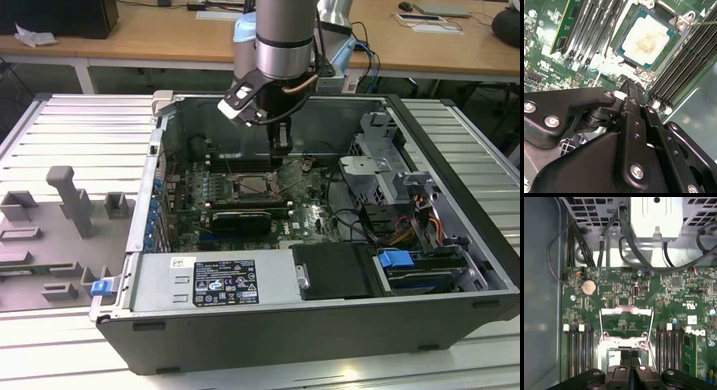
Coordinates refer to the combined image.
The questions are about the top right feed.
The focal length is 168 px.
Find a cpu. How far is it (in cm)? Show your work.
Pixel: (652, 38)
Edges: (633, 59), (658, 22)
Apparent size = sqrt((658 - 633)^2 + (59 - 22)^2) = 45 px
Real size: about 4.8 cm
Distance from the camera = focal length * real size / apparent size = 168 * 4.8 / 45 = 17.9 cm
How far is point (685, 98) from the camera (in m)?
0.231
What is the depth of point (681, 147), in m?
0.107
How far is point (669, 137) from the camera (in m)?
0.096
